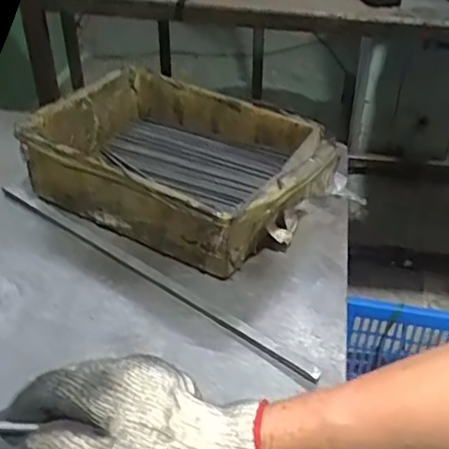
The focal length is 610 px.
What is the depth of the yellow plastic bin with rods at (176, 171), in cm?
59.6
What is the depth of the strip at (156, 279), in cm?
52.6
